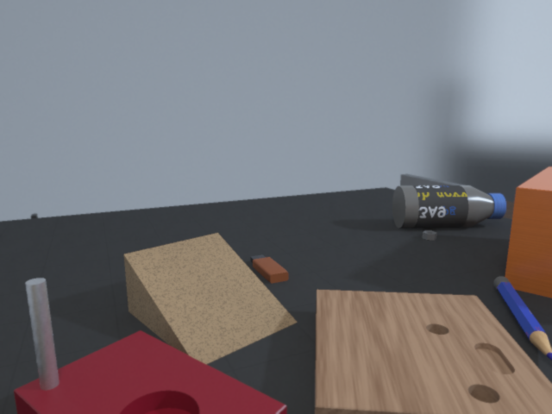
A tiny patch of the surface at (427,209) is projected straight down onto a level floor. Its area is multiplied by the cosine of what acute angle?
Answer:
83 deg
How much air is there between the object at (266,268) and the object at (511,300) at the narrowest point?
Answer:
157 mm
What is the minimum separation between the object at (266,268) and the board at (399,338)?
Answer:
57 mm
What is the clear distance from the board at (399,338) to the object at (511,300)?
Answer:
19 mm
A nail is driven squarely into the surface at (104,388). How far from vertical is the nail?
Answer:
0 deg
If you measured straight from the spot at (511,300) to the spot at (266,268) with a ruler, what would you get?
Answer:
178 mm
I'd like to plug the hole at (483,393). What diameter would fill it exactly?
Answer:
12 mm
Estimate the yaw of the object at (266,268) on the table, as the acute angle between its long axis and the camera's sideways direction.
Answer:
66 deg
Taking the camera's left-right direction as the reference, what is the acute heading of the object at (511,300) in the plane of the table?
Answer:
76 deg
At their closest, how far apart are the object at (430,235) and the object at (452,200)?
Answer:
18 mm
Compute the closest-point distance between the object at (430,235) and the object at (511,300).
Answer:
124 mm
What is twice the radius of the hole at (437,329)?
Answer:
12 mm
